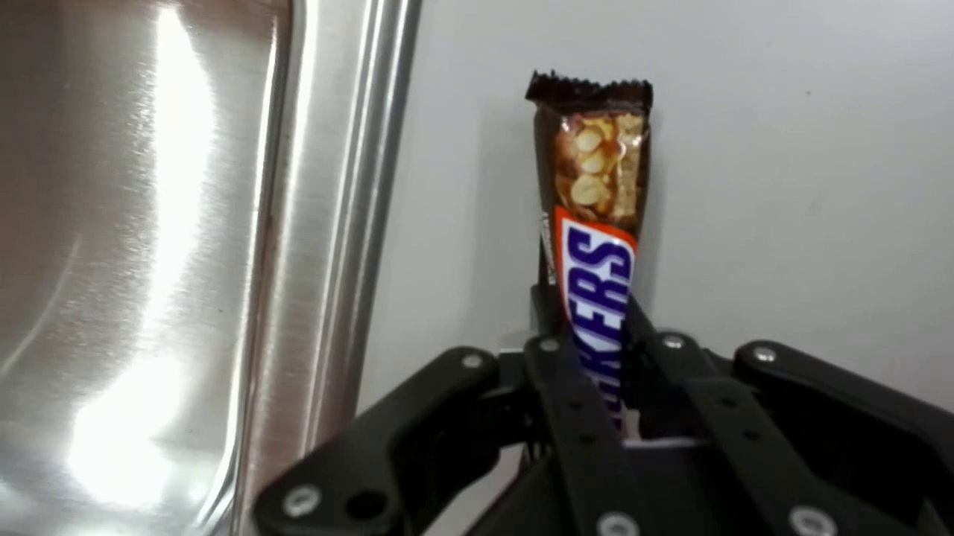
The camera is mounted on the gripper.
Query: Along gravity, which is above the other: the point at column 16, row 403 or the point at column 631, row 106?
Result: The point at column 631, row 106.
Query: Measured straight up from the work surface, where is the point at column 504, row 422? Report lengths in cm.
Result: Around 6 cm.
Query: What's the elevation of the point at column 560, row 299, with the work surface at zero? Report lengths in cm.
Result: Around 3 cm.
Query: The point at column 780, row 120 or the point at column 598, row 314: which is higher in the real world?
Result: The point at column 598, row 314.
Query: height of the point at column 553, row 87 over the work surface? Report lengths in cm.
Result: Around 2 cm.
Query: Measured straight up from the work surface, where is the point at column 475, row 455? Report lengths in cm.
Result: Around 6 cm.
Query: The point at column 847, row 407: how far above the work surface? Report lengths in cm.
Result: Around 7 cm.
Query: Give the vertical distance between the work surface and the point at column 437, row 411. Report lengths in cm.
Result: Around 7 cm.
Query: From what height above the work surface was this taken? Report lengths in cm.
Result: Around 17 cm.
